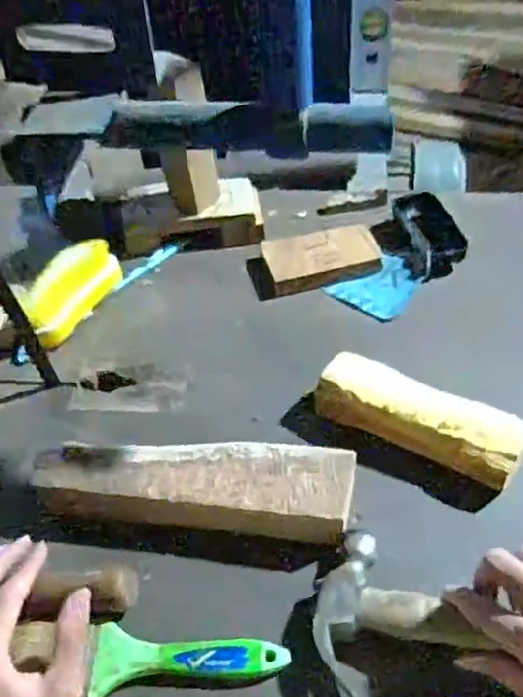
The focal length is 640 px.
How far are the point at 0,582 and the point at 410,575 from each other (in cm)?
52.1

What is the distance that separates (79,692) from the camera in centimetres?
37.7

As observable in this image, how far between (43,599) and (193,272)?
0.390 meters

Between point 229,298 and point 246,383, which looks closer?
point 246,383

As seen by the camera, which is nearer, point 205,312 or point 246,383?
point 246,383

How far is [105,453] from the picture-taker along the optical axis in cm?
50.8

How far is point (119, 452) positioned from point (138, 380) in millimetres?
123

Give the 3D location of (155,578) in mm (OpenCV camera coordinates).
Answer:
(-82, 178, 469)

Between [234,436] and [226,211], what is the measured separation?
28.7cm

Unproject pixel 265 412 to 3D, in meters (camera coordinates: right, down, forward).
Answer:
(0.004, 0.063, 0.579)

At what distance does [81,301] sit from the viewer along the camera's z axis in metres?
0.666

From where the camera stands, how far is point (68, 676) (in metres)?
0.375

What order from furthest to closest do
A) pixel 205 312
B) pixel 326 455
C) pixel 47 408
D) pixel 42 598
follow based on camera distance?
1. pixel 205 312
2. pixel 47 408
3. pixel 326 455
4. pixel 42 598

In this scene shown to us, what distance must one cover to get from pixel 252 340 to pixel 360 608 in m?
0.311

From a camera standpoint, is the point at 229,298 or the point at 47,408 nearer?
the point at 47,408

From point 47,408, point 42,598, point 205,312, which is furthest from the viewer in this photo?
point 205,312

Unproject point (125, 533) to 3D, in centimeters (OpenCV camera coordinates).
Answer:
(-10.4, 14.4, 47.3)

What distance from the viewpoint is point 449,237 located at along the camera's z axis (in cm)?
70.6

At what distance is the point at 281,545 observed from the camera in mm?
462

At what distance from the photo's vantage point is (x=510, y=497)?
24.82 inches

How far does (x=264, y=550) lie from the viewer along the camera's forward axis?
1.533ft

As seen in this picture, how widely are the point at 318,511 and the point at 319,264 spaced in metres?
0.314

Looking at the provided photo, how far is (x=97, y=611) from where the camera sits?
422 millimetres
